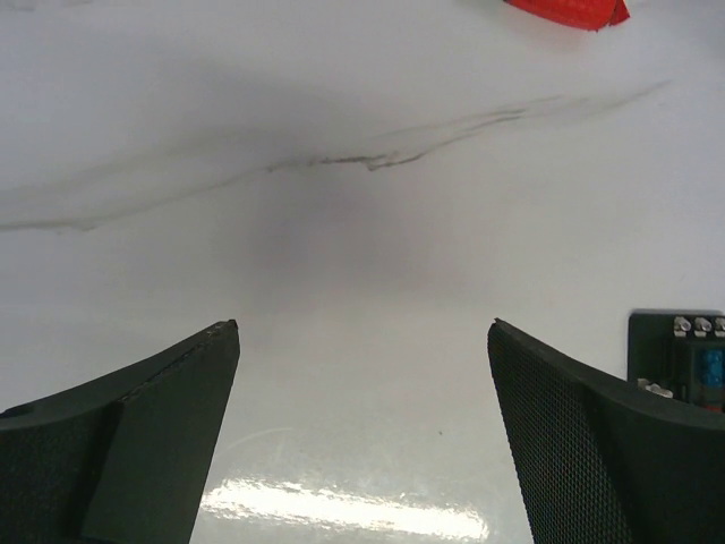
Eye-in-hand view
Input: distance camera the spot at (432, 461)
I need it in cm. A rough figure will do. Write numbers in words.
Output: Twenty-two centimetres.
Input: is the camera less than 10 centimetres away from the spot at (160, 149)
Output: Nope.
Input: what depth is the spot at (649, 91) at
I need it in cm. A rough figure will do. Write numbers in words.
Output: Twenty-six centimetres.
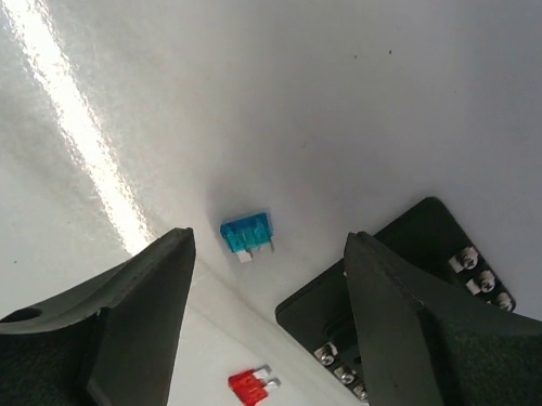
Input: distance camera the spot at (532, 147)
I need it in cm. A rough figure will do. Write numbers in words.
Output: Sixteen centimetres.
Input: is the camera less than 40 centimetres away from the spot at (344, 243)
Output: Yep.
Input: what depth is the spot at (129, 331) at
I need it in cm. A rough figure will do. Write numbers in words.
Output: Eight centimetres.
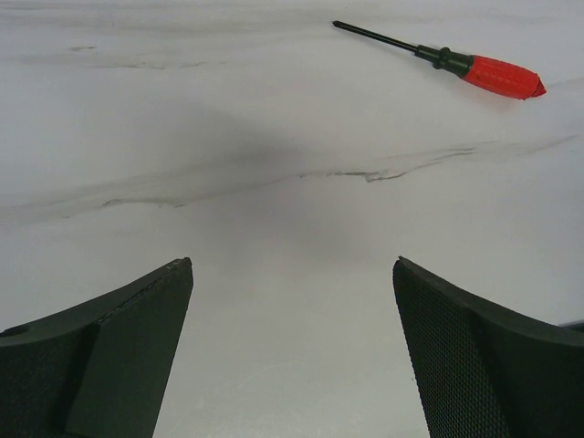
Input: distance camera the spot at (35, 135)
I need it in cm. A rough figure will do. Write numbers in words.
Output: Twenty-two centimetres.
Input: is the camera less than 4.3 centimetres away from the spot at (534, 353)
Output: Nope.
Input: what depth is the spot at (187, 363) at
I need it in cm. A rough figure will do. Write numbers in words.
Output: Twenty-two centimetres.
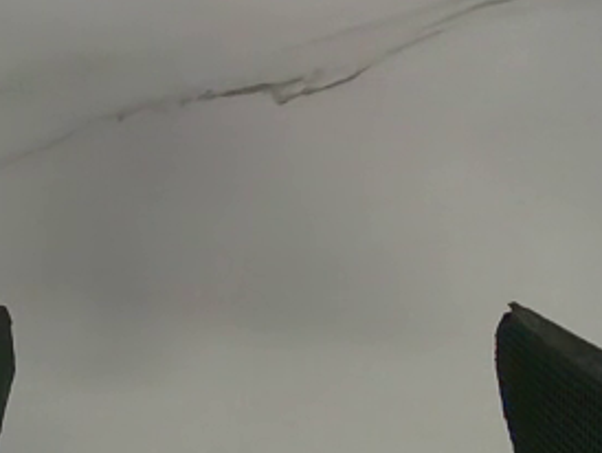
Input: distance camera the spot at (143, 269)
I need it in cm. A rough figure will do. Write numbers in words.
Output: Twenty-five centimetres.
Input: is the camera less than 10 centimetres away from the spot at (585, 247)
Output: Nope.
Input: what depth is the spot at (108, 56) at
I need it in cm. A rough figure will do. Write numbers in words.
Output: Twenty-six centimetres.
